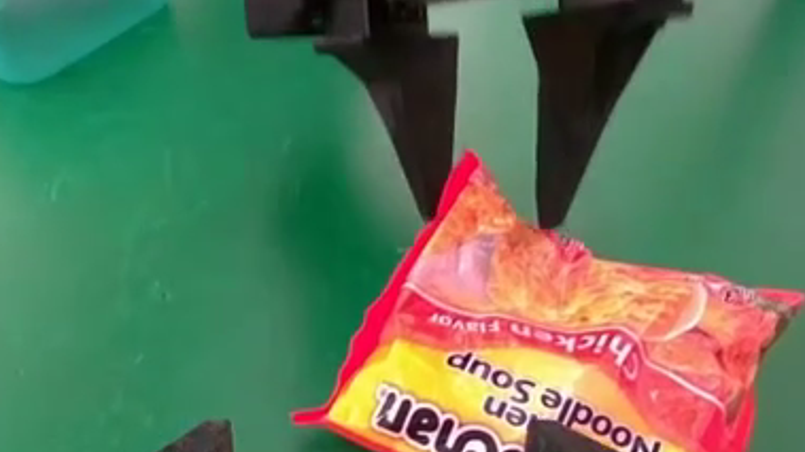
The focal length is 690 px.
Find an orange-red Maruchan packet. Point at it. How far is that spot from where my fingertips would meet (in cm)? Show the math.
Where the fingertips would meet: pixel (381, 449), depth ≈ 11.0 cm
Orange-red Maruchan packet: pixel (521, 332), depth ≈ 22.1 cm
Ahead = object depth - fingertip depth = 22.1 - 11.0 = 11.1 cm
Right of the fingertips ≈ 5.5 cm
Down from the fingertips ≈ -1.8 cm
Distance = √(ahead² + right² + down²) = √(11.1² + 5.5² + (-1.8)²) = 12.5 cm
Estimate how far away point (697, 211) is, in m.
0.30
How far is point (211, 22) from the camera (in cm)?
38.0
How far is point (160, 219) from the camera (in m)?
0.30
